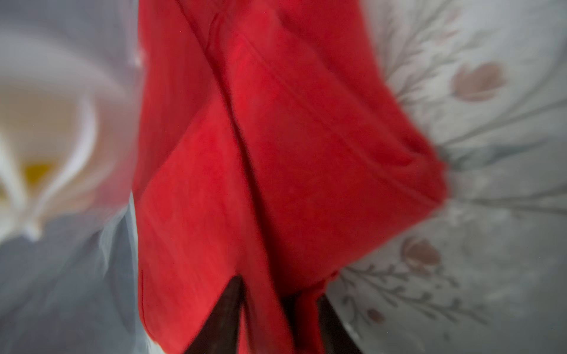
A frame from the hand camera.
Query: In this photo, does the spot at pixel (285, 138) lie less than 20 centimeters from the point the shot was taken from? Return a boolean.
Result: true
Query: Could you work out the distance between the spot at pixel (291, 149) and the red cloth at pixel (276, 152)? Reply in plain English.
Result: From the spot at pixel (291, 149) to the red cloth at pixel (276, 152) it is 7 millimeters.
